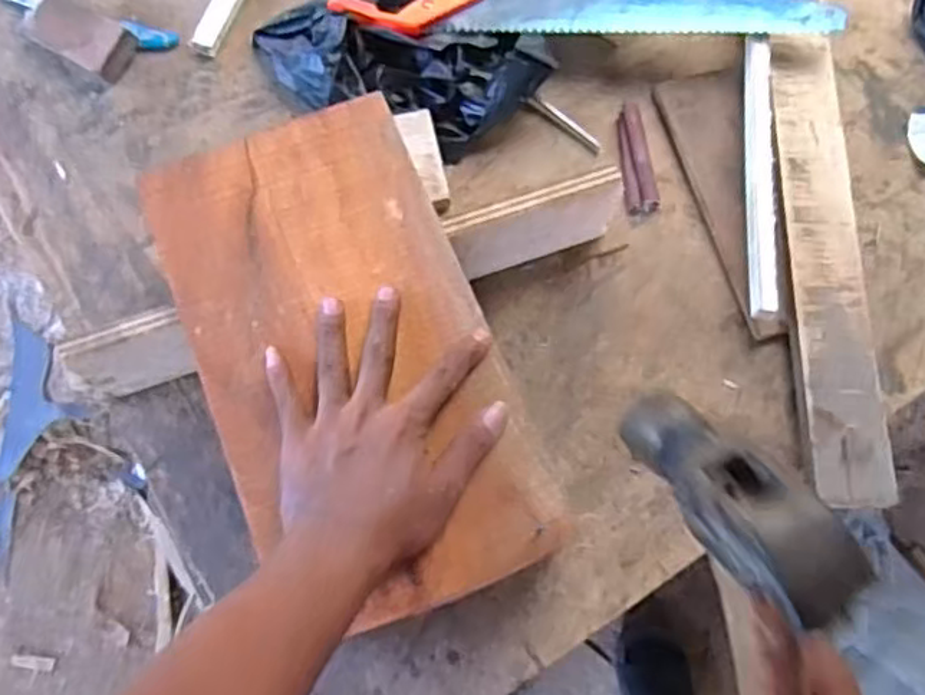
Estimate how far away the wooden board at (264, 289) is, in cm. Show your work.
Edge pixels: (247, 137), (446, 605)
Actual size ~ 34.4 cm
Size in the image = sqrt((446 - 247)**2 + (605 - 137)**2) = 509 px
Focal length ~ 840 px
Distance = focal length * actual size / size in the image = 840 * 34.4 / 509 = 56.8 cm
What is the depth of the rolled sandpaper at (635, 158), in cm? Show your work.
Edge pixels: (624, 103), (645, 214)
Actual size ~ 9.9 cm
Size in the image = sqrt((645 - 624)**2 + (214 - 103)**2) = 113 px
Distance = focal length * actual size / size in the image = 840 * 9.9 / 113 = 73.6 cm
